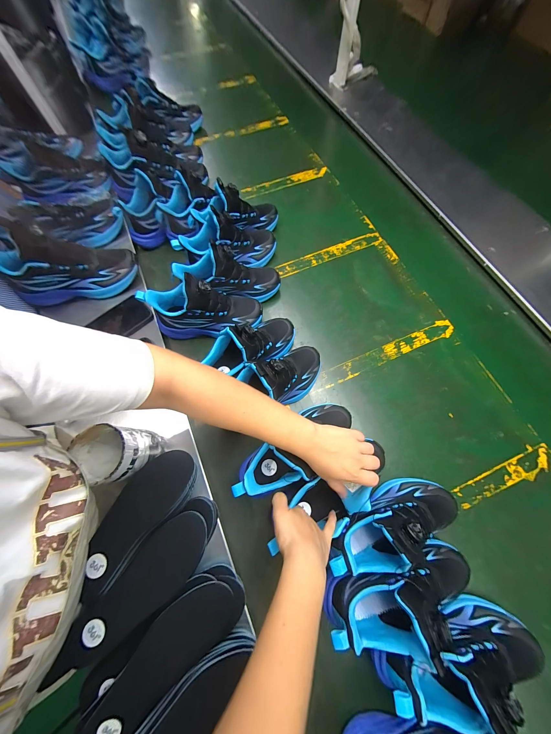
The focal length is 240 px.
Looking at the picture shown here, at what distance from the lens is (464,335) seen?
1.786ft

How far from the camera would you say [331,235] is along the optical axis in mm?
655

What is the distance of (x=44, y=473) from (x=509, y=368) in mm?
764

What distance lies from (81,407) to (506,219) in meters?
1.022

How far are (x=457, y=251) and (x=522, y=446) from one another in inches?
19.09

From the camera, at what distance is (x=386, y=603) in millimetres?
382

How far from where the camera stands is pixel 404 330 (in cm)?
55.3

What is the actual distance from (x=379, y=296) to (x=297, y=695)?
0.631m

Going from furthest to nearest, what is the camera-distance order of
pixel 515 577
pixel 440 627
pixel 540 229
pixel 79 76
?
1. pixel 79 76
2. pixel 540 229
3. pixel 515 577
4. pixel 440 627

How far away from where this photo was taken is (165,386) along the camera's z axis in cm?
24.5

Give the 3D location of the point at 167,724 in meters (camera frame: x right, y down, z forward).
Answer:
(-0.145, 0.478, 0.325)

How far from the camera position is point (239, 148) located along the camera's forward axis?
2.738ft

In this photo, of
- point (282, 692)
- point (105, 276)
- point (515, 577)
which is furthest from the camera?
point (105, 276)

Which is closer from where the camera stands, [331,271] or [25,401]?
[25,401]

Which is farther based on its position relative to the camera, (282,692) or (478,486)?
(478,486)

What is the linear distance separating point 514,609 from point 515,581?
37mm

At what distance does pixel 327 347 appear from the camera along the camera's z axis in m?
0.540

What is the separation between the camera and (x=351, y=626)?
30.0cm

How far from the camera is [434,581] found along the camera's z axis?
34.1cm

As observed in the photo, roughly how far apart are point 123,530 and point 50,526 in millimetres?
252

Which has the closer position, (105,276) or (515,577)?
(515,577)

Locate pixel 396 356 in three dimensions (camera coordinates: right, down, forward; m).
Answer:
(0.266, -0.024, 0.534)

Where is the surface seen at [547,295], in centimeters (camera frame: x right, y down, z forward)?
(70.6, -18.5, 63.2)
